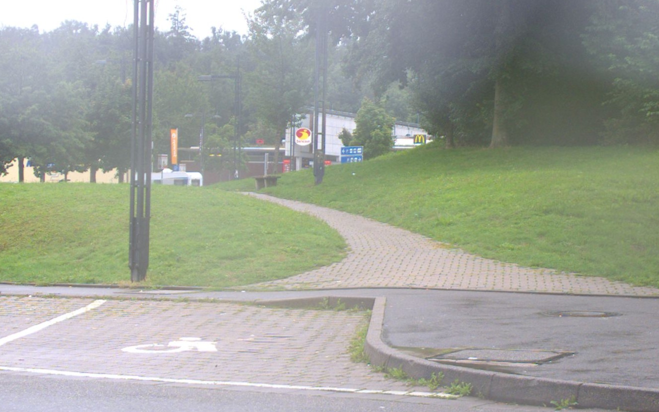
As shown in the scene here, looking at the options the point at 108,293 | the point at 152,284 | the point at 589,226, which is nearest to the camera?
the point at 108,293

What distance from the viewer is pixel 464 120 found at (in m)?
53.8

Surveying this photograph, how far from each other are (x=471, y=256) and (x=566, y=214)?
4.54m

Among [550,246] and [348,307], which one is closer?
[348,307]

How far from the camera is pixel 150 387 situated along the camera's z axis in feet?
42.4

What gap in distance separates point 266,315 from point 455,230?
35.9ft

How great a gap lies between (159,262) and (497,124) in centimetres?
2842

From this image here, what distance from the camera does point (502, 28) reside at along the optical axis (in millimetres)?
48296

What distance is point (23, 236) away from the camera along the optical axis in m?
28.1

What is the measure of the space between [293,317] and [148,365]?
163 inches

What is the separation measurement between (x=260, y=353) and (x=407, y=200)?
21.8 meters

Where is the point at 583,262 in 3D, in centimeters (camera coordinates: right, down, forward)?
(343, 76, 2327)

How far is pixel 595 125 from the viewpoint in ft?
163

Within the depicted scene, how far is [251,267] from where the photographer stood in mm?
24028

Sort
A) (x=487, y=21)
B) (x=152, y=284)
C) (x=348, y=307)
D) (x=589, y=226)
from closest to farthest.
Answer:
(x=348, y=307), (x=152, y=284), (x=589, y=226), (x=487, y=21)

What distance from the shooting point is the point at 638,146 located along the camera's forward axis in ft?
139

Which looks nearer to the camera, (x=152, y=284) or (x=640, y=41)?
(x=152, y=284)

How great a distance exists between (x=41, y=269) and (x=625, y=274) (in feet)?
28.5

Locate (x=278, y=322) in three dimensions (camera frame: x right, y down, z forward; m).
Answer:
(-0.53, 1.21, 17.86)

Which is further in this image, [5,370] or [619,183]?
[619,183]

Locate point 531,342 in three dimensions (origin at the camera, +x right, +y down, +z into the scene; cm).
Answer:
(172, 115, 1463)

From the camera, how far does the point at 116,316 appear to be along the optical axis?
1884cm

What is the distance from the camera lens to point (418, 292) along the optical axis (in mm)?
20006
